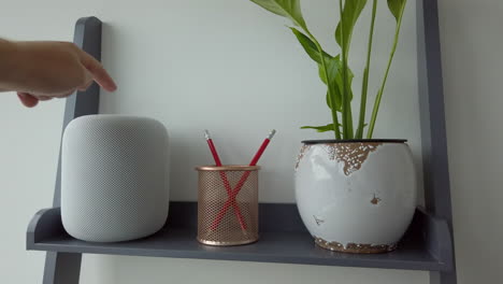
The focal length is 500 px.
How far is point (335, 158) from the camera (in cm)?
59.6
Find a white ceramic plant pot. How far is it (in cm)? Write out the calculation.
Location: (356, 193)
Edge pixels: (296, 179), (415, 207)
Apparent size = √((415 − 296)² + (207 − 179)²) = 122 px
Actual size ≈ 14.4 cm
Depth = focal length × actual size ÷ apparent size = 500 × 14.4 ÷ 122 = 59.0 cm
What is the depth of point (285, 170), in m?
0.751
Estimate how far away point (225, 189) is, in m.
0.675
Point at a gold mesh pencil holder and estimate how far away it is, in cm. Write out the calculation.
Location: (228, 204)
Edge pixels: (226, 244), (229, 166)
Apparent size = √((229 − 226)² + (244 − 166)²) = 78 px
Actual size ≈ 10.6 cm
Depth = focal length × actual size ÷ apparent size = 500 × 10.6 ÷ 78 = 67.9 cm
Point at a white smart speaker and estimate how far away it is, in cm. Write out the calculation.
Location: (114, 178)
Edge pixels: (109, 241), (119, 115)
Apparent size = √((119 − 109)² + (241 − 115)²) = 126 px
Actual size ≈ 16.9 cm
Depth = focal length × actual size ÷ apparent size = 500 × 16.9 ÷ 126 = 67.1 cm
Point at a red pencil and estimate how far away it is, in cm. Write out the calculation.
Location: (242, 181)
Edge pixels: (212, 228), (273, 129)
Apparent size = √((273 − 212)² + (228 − 129)²) = 116 px
Actual size ≈ 15.6 cm
Depth = focal length × actual size ÷ apparent size = 500 × 15.6 ÷ 116 = 67.2 cm
